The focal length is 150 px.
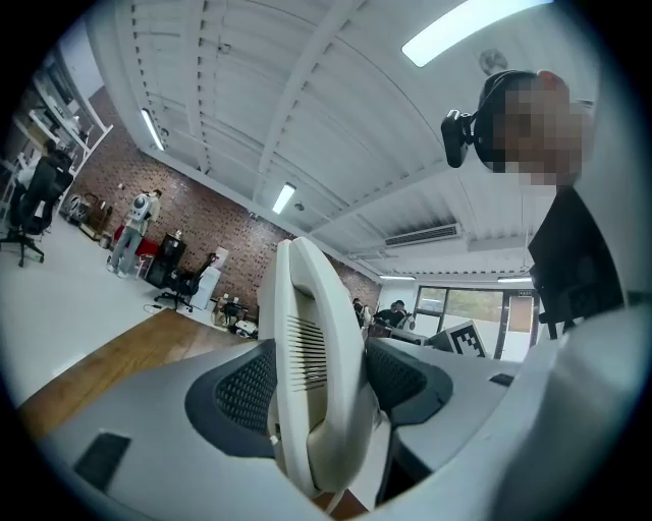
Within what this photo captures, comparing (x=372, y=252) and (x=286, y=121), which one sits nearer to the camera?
(x=286, y=121)

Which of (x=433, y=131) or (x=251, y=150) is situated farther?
(x=251, y=150)

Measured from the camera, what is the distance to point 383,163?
5.230 ft

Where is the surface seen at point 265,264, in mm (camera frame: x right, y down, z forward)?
(-1334, 160, 3330)

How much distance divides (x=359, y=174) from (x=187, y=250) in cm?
347.5

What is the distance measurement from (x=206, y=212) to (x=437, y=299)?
6145 mm

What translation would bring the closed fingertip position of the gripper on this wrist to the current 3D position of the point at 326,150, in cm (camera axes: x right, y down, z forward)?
(1.8, -140.6, 159.3)

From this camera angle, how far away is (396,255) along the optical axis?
3.04 metres

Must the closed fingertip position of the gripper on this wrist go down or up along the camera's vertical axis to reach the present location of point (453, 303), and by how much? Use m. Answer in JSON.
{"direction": "down", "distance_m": 1.184}

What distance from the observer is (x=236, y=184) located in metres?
3.09

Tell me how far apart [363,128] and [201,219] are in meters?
3.38

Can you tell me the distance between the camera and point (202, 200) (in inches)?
107.34

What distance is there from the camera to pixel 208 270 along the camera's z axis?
2399 millimetres

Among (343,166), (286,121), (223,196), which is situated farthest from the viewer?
(223,196)

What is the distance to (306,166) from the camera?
2.07 meters

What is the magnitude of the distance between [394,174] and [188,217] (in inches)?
151.60

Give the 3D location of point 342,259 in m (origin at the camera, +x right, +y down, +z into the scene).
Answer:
(0.526, 0.085, 4.355)

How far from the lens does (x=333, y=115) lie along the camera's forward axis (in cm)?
124.2

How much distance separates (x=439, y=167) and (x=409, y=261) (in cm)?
272.8

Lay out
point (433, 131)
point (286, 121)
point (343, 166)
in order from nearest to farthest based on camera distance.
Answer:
point (433, 131) → point (286, 121) → point (343, 166)

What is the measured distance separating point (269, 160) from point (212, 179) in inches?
73.53

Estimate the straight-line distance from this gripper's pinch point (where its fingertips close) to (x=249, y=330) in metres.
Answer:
2.86

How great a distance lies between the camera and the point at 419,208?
1986mm

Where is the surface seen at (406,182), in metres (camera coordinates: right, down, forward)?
(0.992, -0.897, 1.607)

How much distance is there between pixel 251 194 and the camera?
127.94 inches

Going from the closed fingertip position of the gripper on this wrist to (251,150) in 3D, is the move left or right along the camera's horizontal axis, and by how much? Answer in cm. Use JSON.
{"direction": "left", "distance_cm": 118.0}
